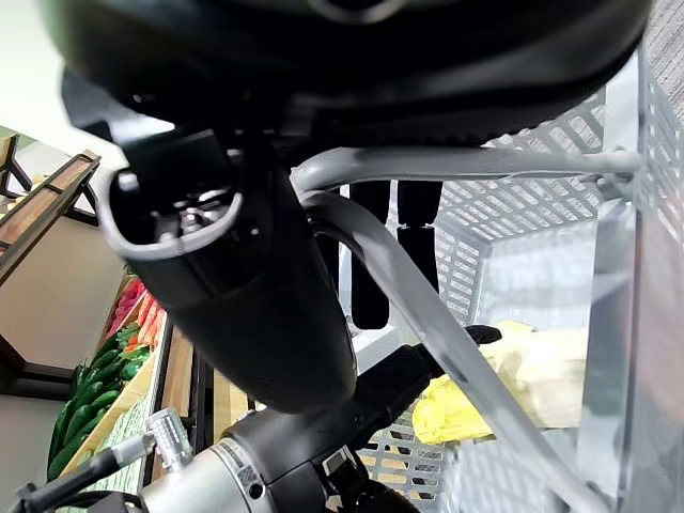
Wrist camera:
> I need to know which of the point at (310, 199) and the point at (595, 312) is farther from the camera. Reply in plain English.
Comparing the point at (310, 199) with the point at (595, 312), the object at greater depth is the point at (595, 312).
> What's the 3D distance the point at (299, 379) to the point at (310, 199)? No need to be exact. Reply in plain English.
A straight line from the point at (299, 379) to the point at (310, 199) would be 5 centimetres long.
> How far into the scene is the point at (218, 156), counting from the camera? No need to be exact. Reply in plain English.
The image puts the point at (218, 156) at a depth of 5 centimetres.
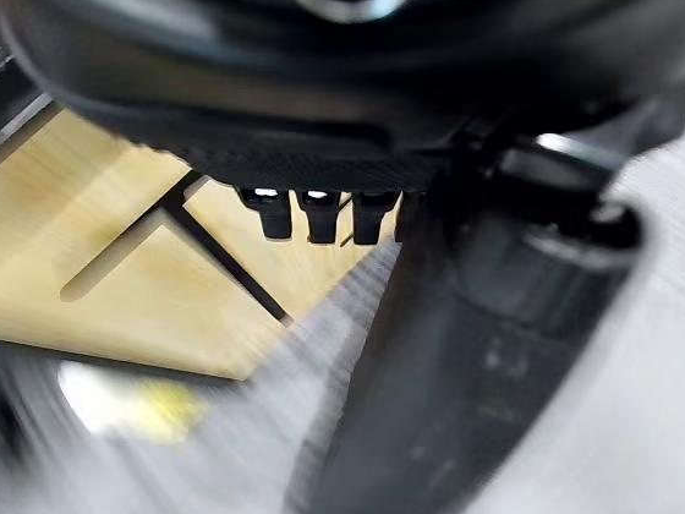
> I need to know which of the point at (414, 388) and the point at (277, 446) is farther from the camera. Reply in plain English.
Comparing the point at (414, 388) with the point at (277, 446), the object at greater depth is the point at (277, 446).
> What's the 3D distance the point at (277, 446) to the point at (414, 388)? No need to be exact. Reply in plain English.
A straight line from the point at (277, 446) to the point at (414, 388) would be 63 centimetres long.
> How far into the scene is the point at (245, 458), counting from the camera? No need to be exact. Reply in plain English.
The image puts the point at (245, 458) at a depth of 60 centimetres.
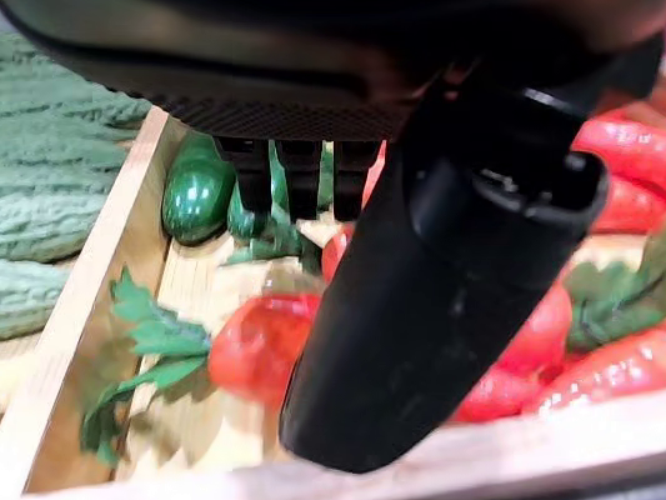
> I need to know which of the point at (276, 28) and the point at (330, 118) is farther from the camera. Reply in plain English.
Comparing the point at (276, 28) with the point at (330, 118), the object at greater depth is the point at (330, 118).
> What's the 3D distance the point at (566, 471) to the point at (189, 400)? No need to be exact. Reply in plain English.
A straight line from the point at (566, 471) to the point at (189, 400) would be 14 centimetres long.
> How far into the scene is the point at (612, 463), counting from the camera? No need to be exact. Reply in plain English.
The image puts the point at (612, 463) at a depth of 10 centimetres.
